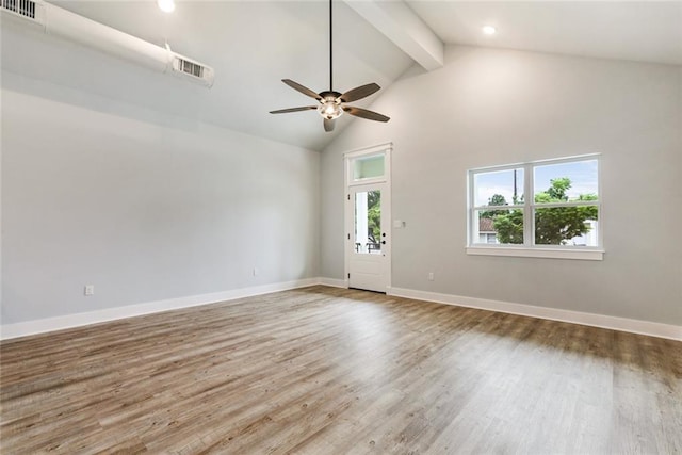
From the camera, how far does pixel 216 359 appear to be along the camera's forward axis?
118 inches

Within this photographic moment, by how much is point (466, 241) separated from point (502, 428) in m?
3.39

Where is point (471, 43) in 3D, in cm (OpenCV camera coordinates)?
(199, -280, 483)

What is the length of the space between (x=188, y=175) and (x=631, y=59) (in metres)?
6.08

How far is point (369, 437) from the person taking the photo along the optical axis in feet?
6.13

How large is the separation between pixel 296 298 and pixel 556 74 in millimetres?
5103

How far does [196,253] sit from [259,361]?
2857 mm

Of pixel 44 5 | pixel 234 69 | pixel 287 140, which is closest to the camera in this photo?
pixel 44 5

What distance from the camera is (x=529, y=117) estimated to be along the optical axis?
4449 mm

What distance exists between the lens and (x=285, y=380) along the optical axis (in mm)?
2576

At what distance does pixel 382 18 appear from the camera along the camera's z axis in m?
3.92

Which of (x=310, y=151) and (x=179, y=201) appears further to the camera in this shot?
(x=310, y=151)

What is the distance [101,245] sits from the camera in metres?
4.21

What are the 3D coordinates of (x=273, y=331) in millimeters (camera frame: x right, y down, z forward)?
(-811, 1251, 3807)

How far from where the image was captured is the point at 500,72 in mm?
4703

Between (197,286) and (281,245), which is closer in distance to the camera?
(197,286)

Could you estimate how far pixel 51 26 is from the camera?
288 cm

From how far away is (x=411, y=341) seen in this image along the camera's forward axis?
3.46m

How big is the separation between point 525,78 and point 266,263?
205 inches

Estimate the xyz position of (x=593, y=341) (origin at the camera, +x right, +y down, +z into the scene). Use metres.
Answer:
(2.73, 1.24, 3.45)

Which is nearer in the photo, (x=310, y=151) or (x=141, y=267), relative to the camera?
(x=141, y=267)

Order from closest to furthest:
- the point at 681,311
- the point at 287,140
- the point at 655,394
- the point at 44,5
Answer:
the point at 655,394 < the point at 44,5 < the point at 681,311 < the point at 287,140

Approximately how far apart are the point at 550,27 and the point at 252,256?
5.45m
